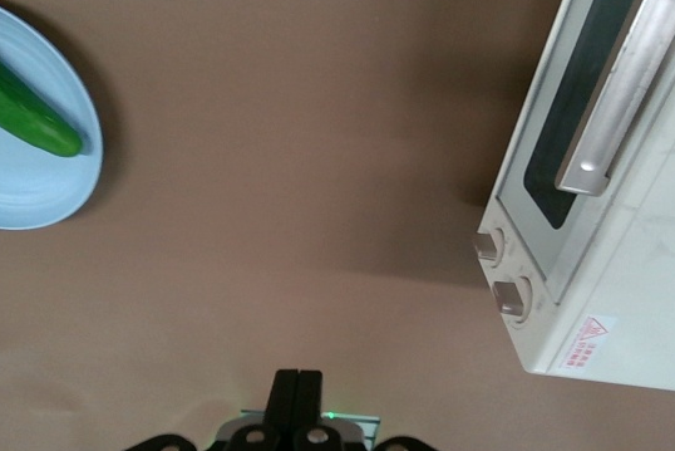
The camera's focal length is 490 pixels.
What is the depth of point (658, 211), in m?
0.283
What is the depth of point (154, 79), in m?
0.444
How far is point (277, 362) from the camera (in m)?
0.638
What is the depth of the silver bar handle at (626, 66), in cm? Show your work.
Physical span ≈ 2.6 cm
Opposite edges: (609, 57), (652, 79)
Apparent span = √((652 - 609)² + (79 - 57)²) = 48 px
Distance from the camera = focal length · physical span / apparent span = 490 · 2.6 / 48 = 26.5 cm
